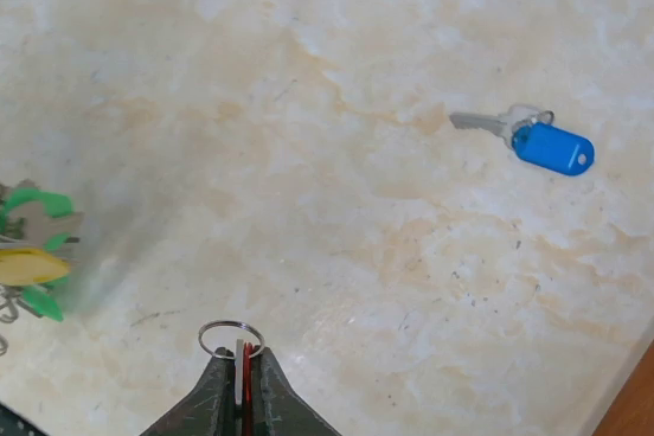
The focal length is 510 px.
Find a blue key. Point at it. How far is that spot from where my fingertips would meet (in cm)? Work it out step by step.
Where the fingertips would meet: at (247, 356), depth ≈ 14.9 cm
Blue key: at (547, 146), depth ≈ 28.4 cm
Ahead = object depth - fingertip depth = 28.4 - 14.9 = 13.5 cm
Right of the fingertips ≈ 16.4 cm
Down from the fingertips ≈ -9.8 cm
Distance = √(ahead² + right² + down²) = √(13.5² + 16.4² + (-9.8)²) = 23.4 cm
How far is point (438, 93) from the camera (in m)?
0.28
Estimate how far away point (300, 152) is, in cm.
28.3
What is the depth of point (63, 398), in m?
0.30
